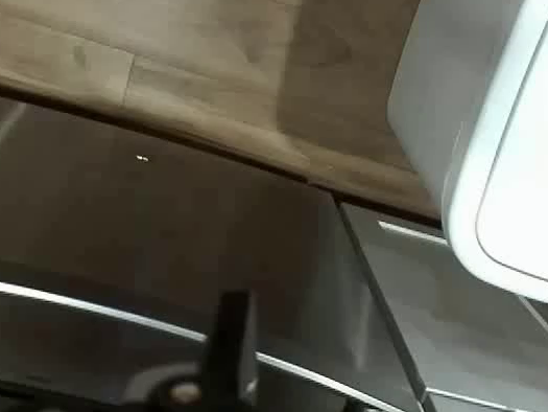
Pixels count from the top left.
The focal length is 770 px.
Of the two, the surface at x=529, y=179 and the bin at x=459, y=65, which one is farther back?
The bin at x=459, y=65
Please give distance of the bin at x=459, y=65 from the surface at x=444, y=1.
0.241 metres
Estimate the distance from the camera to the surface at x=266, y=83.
1.321 metres
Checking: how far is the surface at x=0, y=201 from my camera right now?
0.796 metres
